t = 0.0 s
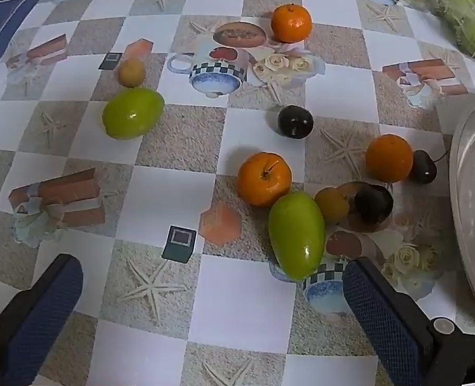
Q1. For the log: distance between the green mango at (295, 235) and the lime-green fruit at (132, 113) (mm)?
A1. 149 millimeters.

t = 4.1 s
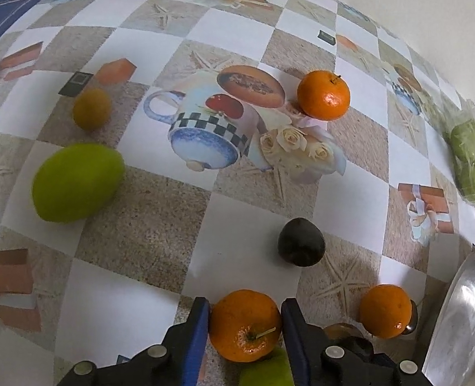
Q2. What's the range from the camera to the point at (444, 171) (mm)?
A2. 221 millimeters.

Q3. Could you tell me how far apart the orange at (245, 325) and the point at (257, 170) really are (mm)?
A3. 94 millimeters.

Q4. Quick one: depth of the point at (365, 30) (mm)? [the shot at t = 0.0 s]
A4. 293 millimeters.

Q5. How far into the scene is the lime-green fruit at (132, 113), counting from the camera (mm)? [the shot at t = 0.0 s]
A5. 228 millimeters.

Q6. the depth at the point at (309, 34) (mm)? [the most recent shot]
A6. 223 millimeters.

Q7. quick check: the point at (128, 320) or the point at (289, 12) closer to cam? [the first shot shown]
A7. The point at (128, 320).

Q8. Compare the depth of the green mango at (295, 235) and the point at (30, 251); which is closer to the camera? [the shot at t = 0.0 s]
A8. The green mango at (295, 235).

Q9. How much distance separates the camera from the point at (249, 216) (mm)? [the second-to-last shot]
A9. 229 millimeters.

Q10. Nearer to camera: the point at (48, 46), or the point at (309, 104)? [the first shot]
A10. The point at (309, 104).

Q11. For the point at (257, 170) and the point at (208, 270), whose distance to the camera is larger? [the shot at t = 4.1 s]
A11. The point at (257, 170).

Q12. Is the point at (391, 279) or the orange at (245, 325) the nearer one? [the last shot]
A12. The orange at (245, 325).

